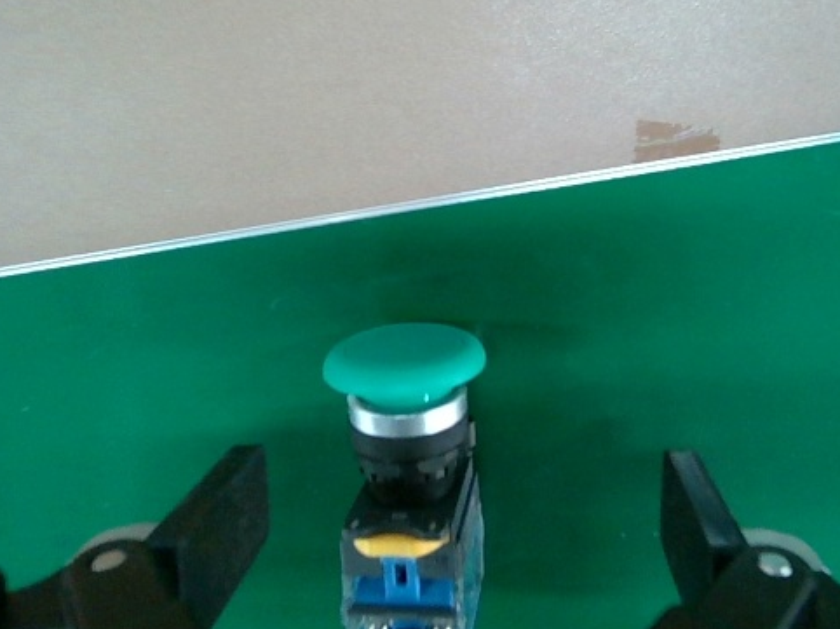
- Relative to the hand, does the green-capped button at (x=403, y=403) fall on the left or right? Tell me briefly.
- Left, I think.
